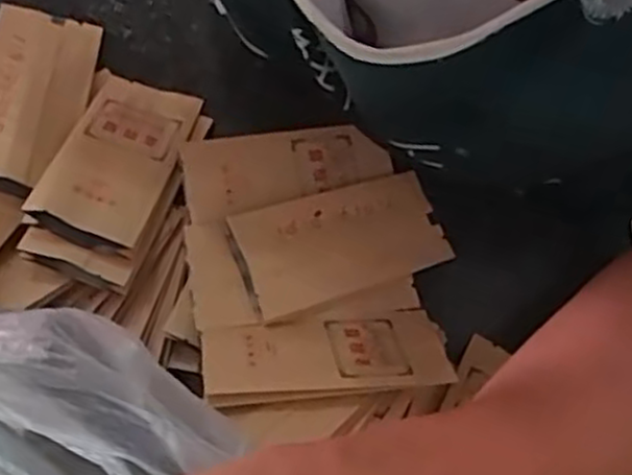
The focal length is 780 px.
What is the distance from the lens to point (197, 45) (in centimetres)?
43.0

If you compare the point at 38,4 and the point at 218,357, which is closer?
the point at 218,357

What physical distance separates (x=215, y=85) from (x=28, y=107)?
0.314 ft

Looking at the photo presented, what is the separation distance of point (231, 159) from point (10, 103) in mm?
110

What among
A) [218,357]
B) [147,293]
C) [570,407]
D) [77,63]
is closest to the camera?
[570,407]

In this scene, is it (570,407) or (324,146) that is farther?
(324,146)

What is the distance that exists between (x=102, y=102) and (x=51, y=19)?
6.0 centimetres

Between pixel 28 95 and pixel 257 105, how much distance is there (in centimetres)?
11.5

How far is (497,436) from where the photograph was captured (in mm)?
216

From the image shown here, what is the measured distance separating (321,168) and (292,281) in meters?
0.074

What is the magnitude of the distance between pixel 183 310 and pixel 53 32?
0.171 m

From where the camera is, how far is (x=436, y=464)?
0.204 m

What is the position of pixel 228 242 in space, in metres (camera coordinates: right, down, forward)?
(-0.041, 0.002, 0.373)

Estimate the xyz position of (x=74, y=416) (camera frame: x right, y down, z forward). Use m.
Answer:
(-0.067, 0.050, 0.219)

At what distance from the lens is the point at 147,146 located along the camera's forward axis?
0.394 meters

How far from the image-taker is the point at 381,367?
13.54 inches

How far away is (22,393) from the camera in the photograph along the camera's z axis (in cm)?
22.0

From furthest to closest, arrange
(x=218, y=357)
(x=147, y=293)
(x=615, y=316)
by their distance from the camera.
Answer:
(x=147, y=293) > (x=218, y=357) > (x=615, y=316)

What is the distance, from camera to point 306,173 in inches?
15.77

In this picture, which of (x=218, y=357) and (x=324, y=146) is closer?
(x=218, y=357)

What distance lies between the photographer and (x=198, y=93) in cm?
42.5

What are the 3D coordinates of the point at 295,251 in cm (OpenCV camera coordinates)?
(-0.9, 0.6, 36.5)

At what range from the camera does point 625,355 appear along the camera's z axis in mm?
256
